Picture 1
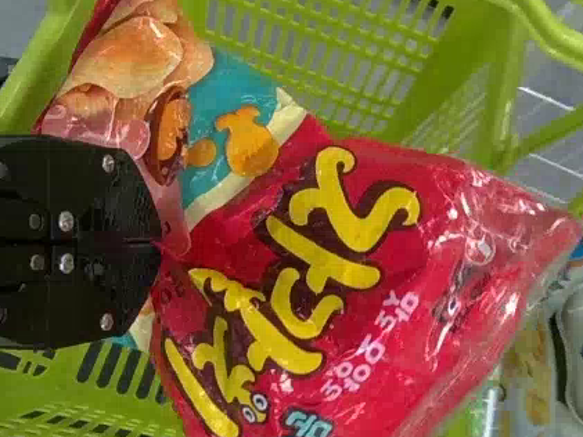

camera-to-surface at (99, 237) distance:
157 mm
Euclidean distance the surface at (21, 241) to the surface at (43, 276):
10 mm
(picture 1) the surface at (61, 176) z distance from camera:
143 mm
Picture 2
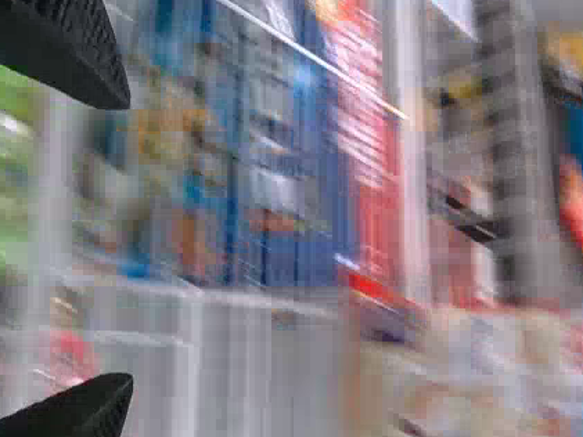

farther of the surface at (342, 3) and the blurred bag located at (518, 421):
The surface at (342, 3)
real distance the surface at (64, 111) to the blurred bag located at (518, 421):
231 mm
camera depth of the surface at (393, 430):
259 mm
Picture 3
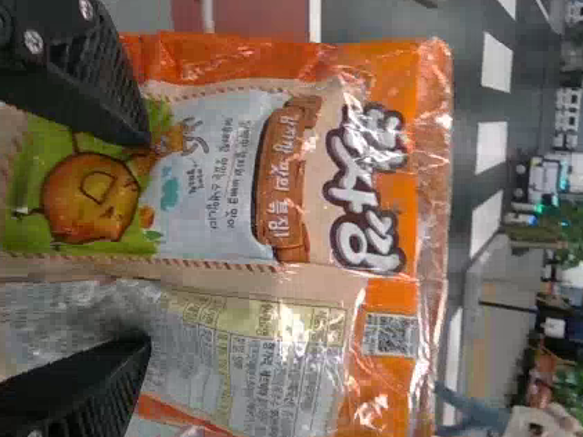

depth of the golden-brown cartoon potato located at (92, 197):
172 mm
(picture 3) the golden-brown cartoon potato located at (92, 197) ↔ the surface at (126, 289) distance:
30 mm
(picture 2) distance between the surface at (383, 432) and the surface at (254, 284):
148 mm
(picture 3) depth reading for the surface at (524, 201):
7787 mm
